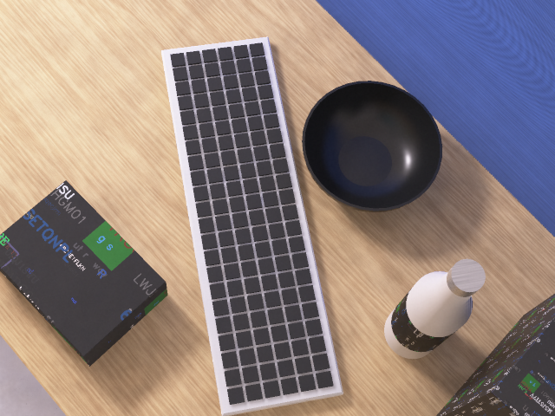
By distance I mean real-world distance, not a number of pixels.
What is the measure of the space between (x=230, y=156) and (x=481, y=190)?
29.7 centimetres

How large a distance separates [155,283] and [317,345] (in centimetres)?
18.5

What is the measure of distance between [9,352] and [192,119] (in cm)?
88.9

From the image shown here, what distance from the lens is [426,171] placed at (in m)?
1.046

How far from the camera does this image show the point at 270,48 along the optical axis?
1103 mm

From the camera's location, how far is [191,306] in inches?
39.45

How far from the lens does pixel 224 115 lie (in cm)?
106.4

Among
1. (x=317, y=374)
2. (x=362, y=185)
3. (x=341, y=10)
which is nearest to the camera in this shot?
(x=317, y=374)

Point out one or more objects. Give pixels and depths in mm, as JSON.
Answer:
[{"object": "bowl", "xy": [371, 146], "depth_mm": 1079}, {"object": "keyboard", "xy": [249, 229], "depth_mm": 1019}]

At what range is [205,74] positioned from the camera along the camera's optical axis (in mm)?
1084

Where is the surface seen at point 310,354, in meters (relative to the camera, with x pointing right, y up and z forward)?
(0.035, -0.157, 0.980)

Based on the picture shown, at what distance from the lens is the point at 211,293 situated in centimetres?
99.1

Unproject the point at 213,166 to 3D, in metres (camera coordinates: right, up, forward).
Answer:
(-0.072, 0.047, 1.043)

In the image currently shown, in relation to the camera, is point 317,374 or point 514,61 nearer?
point 317,374

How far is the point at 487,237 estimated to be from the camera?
3.466 ft

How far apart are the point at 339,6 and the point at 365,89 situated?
0.395 metres

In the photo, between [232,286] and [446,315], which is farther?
[232,286]

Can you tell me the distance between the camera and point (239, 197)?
40.61 inches
